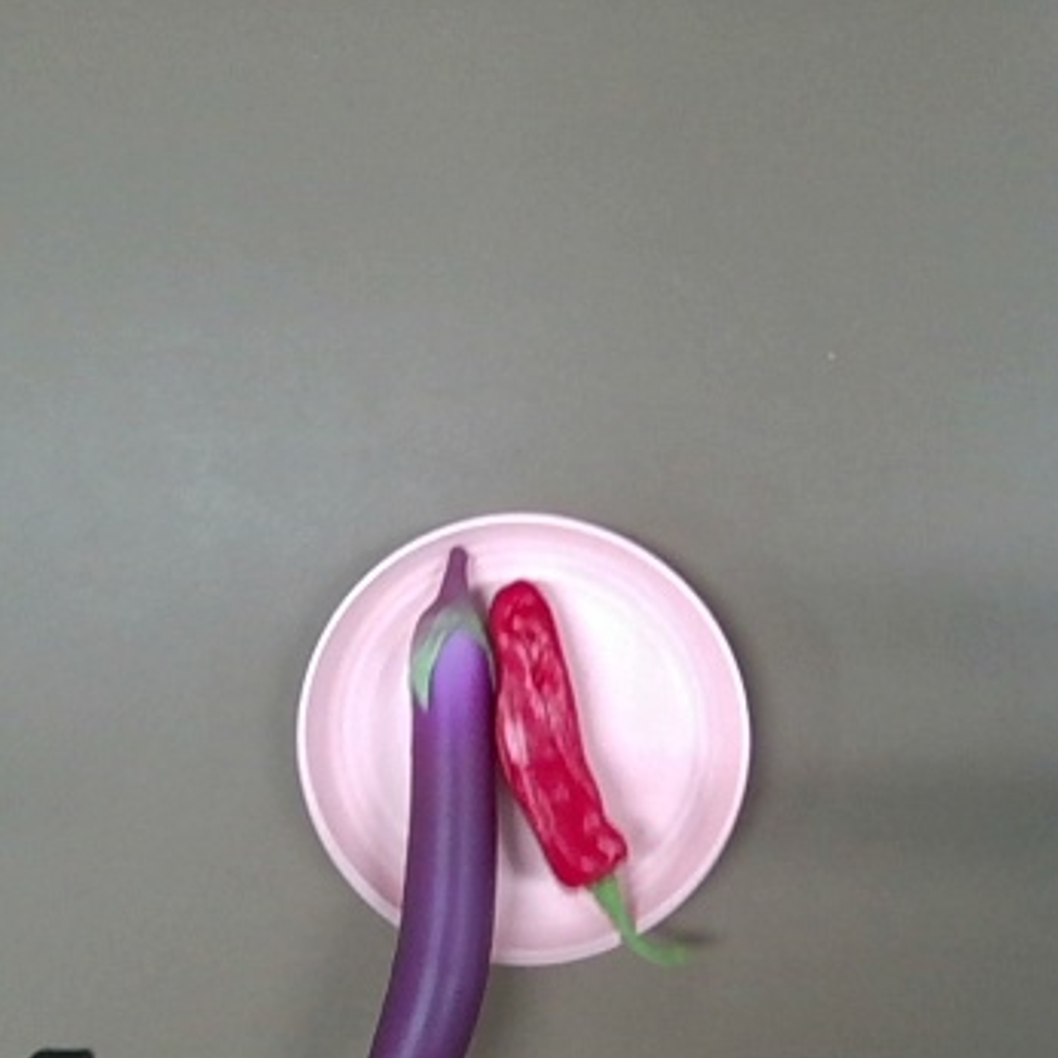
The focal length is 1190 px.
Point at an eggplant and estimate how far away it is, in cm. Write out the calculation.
Pixel: (441, 958)
Endpoints: (408, 842), (496, 852)
Apparent size = √((496 − 408)² + (852 − 842)²) = 89 px
True size ≈ 3.8 cm
Depth = focal length × true size / apparent size = 1190 × 3.8 / 89 = 50.8 cm
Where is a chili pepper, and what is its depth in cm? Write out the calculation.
Pixel: (536, 723)
Endpoints: (492, 606), (630, 950)
Apparent size = √((630 − 492)² + (950 − 606)²) = 371 px
True size ≈ 16.2 cm
Depth = focal length × true size / apparent size = 1190 × 16.2 / 371 = 52.0 cm
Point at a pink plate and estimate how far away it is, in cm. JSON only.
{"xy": [668, 717], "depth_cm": 53.0}
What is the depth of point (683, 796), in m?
0.530
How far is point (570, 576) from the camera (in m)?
0.525
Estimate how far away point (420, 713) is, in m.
0.505
